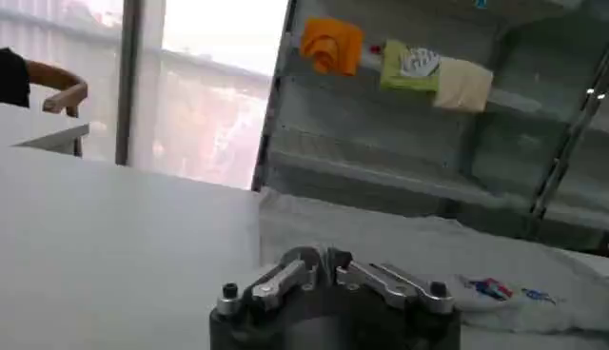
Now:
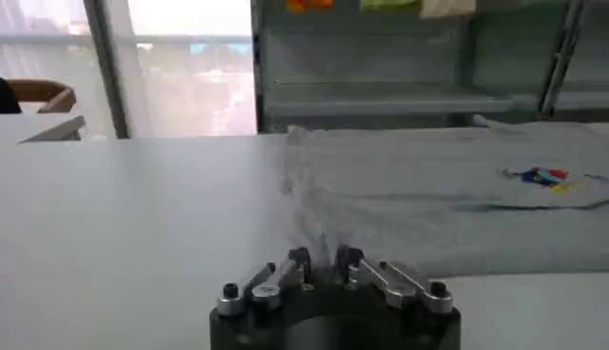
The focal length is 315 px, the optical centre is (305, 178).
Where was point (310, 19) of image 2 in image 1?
[331, 78]
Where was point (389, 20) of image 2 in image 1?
[404, 96]
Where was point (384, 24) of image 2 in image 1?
[399, 99]
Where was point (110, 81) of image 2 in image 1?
[127, 85]
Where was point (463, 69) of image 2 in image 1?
[464, 157]
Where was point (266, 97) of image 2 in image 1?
[272, 139]
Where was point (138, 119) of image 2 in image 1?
[142, 127]
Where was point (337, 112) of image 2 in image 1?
[337, 172]
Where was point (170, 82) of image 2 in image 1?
[184, 100]
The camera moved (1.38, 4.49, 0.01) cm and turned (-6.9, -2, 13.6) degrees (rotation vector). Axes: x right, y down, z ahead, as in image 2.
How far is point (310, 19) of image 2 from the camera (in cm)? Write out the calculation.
In image 1: (331, 78)
Lens distortion: small
Without the rotation = (331, 78) rotated by (6.9, 2, -13.6) degrees = (313, 30)
Shift in y = 30 - 19 = 11 px
Pixels from centre = 30 - 178 = -148 px
Depth = (focal length * move down - pixels from centre * move ahead) / shift = (315 * 4.49 - (-148) * 0.01) / 11 = (1414.35 - (-1.48)) / 11 = 1415.83 / 11 = 128.7 cm
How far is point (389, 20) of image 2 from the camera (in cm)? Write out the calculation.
In image 1: (404, 96)
Lens distortion: small
Without the rotation = (404, 96) rotated by (6.9, 2, -13.6) degrees = (393, 29)
Shift in y = 29 - 20 = 9 px, too small to triangulate
Depth ≈ 131.5 cm
